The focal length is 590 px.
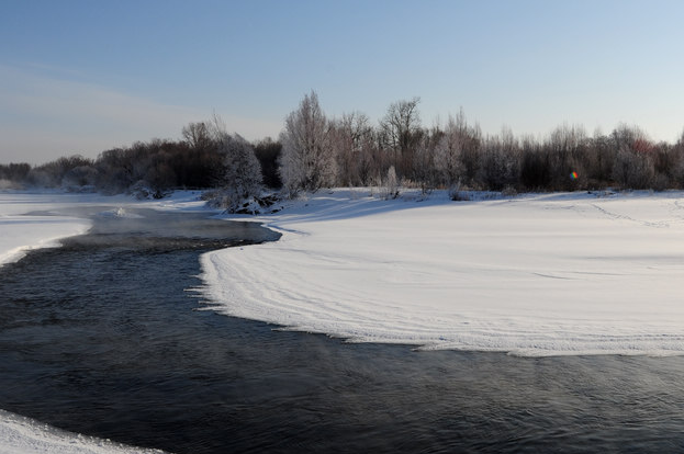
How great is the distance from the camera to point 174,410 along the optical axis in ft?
18.6

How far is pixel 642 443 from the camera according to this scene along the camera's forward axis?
4337 mm

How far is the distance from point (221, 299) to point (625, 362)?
6.87 metres

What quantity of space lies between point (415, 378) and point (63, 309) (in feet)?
22.4

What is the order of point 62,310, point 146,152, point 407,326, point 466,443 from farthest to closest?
point 146,152 → point 62,310 → point 407,326 → point 466,443

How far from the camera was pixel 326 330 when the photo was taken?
821 cm

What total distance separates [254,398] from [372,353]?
1739 mm

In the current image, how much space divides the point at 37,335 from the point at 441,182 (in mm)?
27979

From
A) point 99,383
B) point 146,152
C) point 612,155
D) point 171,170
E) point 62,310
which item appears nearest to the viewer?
point 99,383

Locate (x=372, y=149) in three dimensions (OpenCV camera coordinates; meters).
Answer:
(2.74, -6.62, 51.24)

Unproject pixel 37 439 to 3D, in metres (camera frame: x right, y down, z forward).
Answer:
(-2.39, 1.69, 5.03)

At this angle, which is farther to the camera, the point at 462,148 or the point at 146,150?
the point at 146,150

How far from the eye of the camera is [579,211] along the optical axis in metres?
22.8

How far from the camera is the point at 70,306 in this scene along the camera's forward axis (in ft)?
35.1

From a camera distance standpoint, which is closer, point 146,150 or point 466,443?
point 466,443

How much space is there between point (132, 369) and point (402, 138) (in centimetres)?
6219

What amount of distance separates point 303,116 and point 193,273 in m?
26.0

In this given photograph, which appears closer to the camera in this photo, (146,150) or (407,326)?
(407,326)

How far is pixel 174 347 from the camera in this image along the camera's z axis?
7.89 meters

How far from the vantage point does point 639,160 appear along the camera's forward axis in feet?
96.9

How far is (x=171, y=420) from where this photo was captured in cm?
543

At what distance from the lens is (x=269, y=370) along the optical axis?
6.75m

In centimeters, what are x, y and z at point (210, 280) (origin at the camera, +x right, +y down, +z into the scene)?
(-269, 112, 1279)
